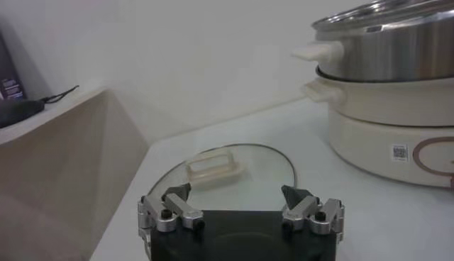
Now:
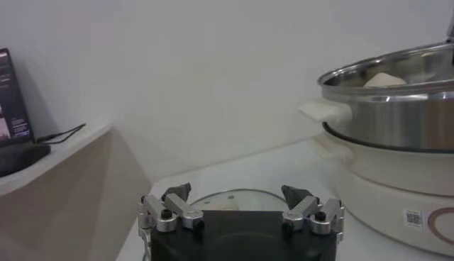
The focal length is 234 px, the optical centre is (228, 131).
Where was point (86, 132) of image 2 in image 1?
[79, 92]
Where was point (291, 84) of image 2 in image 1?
[286, 40]
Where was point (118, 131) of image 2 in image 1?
[113, 93]
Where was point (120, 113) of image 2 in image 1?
[114, 74]
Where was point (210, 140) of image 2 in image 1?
[205, 100]
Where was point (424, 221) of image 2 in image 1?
[409, 154]
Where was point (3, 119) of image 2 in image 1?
out of view
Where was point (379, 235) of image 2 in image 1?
[368, 174]
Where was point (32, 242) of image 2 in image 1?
[39, 204]
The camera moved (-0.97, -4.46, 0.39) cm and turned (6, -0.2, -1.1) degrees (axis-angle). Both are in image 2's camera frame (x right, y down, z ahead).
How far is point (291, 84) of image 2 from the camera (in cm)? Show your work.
Same point in image 1: (286, 40)
Lens distortion: small
Without the rotation = (286, 40) rotated by (-6, 0.2, 1.1) degrees = (286, 68)
Parallax in y = 68 - 84 = -16 px
Pixels from centre = 68 - 131 = -63 px
Depth = (focal length * move down - pixels from centre * move ahead) / parallax = (234 * (-4.46) - (-63) * 0.39) / (-16) = (-1043.64 - (-24.57)) / (-16) = -1019.07 / (-16) = 63.7 cm
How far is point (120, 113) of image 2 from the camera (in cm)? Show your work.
Same point in image 1: (114, 74)
Lens distortion: small
Without the rotation = (114, 74) rotated by (-6, 0.2, 1.1) degrees = (118, 97)
Parallax in y = 97 - 113 = -16 px
Pixels from centre = 97 - 131 = -34 px
Depth = (focal length * move down - pixels from centre * move ahead) / parallax = (234 * (-4.46) - (-34) * 0.39) / (-16) = (-1043.64 - (-13.26)) / (-16) = -1030.38 / (-16) = 64.4 cm
